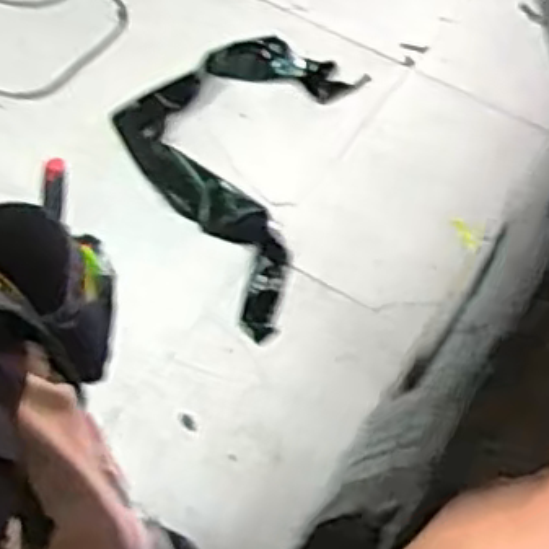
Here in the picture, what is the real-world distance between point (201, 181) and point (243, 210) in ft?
0.325

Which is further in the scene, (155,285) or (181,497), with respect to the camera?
(155,285)

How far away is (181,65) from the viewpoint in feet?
6.531

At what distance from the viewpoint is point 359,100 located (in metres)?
1.975

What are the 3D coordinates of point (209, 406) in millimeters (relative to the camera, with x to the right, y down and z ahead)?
(-101, 204, 1553)

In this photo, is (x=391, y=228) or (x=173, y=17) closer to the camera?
(x=391, y=228)

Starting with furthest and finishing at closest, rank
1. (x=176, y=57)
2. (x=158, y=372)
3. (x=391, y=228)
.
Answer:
1. (x=176, y=57)
2. (x=391, y=228)
3. (x=158, y=372)

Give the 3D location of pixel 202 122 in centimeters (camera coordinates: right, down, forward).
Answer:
(-14.1, -29.7, 190.2)

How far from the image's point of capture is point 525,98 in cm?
198.5

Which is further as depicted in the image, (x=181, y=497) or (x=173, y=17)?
(x=173, y=17)

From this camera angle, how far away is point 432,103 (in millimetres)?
1977

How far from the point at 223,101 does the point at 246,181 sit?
208 mm

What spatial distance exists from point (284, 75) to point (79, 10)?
1.563 feet

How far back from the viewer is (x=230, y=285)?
170.2cm

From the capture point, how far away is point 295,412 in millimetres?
1552

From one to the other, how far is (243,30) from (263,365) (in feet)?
2.610

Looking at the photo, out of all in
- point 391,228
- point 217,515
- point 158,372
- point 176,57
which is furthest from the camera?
point 176,57

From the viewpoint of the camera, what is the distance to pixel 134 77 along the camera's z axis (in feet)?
6.448

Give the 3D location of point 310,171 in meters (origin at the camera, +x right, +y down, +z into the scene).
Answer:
(0.068, -0.195, 1.851)

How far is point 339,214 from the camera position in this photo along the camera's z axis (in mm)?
1796

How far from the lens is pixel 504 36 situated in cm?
210.6

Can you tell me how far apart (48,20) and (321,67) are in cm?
59.8

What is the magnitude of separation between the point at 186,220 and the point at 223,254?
103mm
